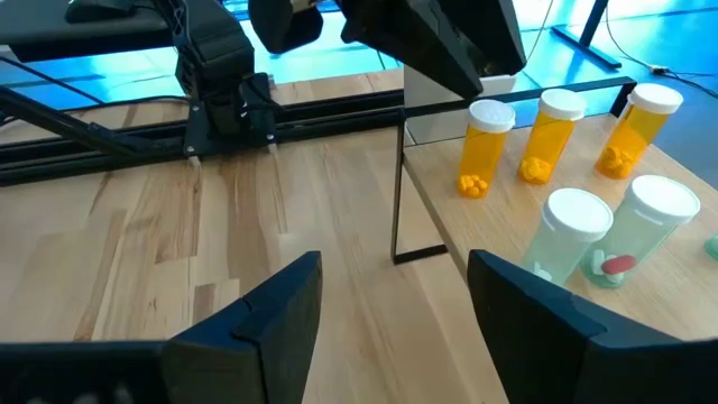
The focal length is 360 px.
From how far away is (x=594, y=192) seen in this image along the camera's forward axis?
0.251 metres

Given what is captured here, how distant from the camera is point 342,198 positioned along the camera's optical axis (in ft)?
1.491

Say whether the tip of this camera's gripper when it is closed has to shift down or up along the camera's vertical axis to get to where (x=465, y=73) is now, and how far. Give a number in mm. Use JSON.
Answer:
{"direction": "up", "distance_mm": 83}

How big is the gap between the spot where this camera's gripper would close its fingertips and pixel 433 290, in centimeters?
26.9

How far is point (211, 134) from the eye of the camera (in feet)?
1.651

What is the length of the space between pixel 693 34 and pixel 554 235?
4.114m

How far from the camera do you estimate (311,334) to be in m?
0.090

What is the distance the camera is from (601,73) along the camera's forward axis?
2.531 meters

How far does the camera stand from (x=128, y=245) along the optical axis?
0.401 m

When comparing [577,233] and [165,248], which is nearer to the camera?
[577,233]

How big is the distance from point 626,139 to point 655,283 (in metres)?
0.101

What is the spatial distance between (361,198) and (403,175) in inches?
2.67

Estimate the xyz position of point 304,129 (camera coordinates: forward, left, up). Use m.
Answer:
(0.534, 0.090, 0.107)

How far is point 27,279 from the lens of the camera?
369mm

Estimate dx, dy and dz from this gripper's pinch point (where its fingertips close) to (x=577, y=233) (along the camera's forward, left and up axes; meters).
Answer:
(0.042, -0.078, 0.005)

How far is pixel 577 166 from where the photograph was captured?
0.886 feet

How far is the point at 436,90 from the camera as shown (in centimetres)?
40.7

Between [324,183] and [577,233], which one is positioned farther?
[324,183]

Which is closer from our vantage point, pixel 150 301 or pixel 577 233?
pixel 577 233

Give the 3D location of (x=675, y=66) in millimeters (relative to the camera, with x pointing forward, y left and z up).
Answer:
(2573, -2215, 969)

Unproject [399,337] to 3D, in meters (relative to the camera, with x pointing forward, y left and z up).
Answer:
(0.328, -0.031, -0.122)

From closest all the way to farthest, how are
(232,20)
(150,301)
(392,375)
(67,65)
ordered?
(392,375) → (150,301) → (232,20) → (67,65)

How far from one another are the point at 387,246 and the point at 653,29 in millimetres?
3887

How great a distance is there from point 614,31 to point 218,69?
12.045 ft

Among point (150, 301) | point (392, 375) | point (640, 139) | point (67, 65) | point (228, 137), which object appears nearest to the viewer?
point (640, 139)

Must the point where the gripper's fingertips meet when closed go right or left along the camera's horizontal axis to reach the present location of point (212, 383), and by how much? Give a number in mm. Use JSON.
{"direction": "left", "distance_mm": 29}

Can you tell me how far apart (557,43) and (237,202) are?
3257 millimetres
